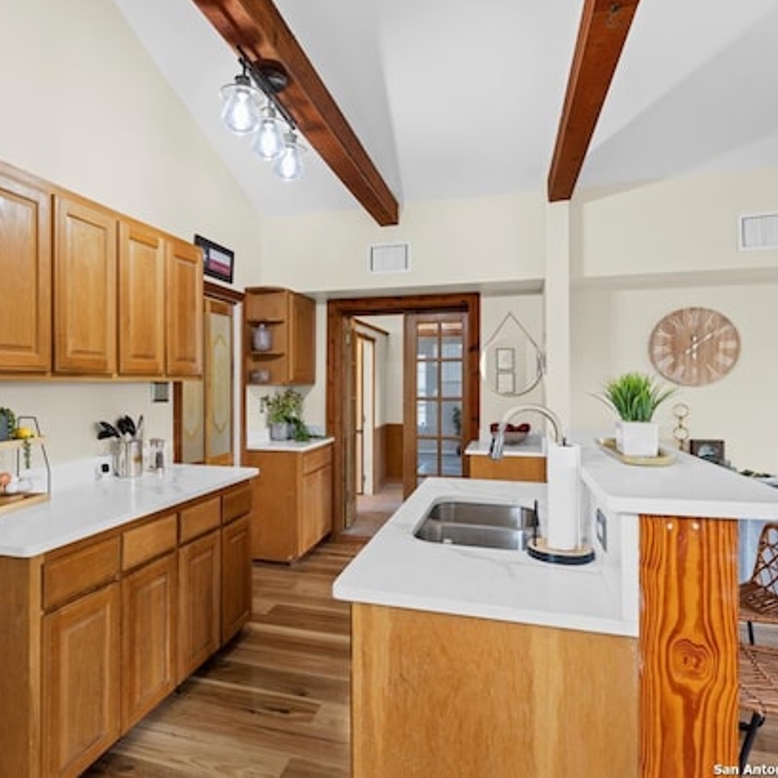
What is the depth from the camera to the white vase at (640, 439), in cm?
168.8
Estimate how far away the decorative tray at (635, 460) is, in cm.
167.7
